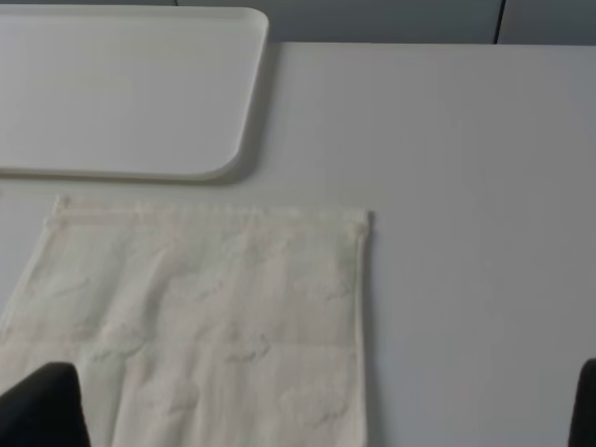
What's the depth to point (x=405, y=383)? Answer in centimeters.
Depth: 39.8 cm.

How far from point (x=405, y=383) is point (x=462, y=413)? Answer in centimeters.
It's about 3.8 cm.

what is distance of point (x=462, y=413) to the camera
Answer in centimeters.
Its depth is about 38.4 cm.

Point (x=311, y=352) to point (x=284, y=68), how far? Answer in centimeters.
Approximately 31.9 cm.

From where this photo was taken, how far away is point (x=32, y=200)? Answer in centimeters.
About 51.7 cm.

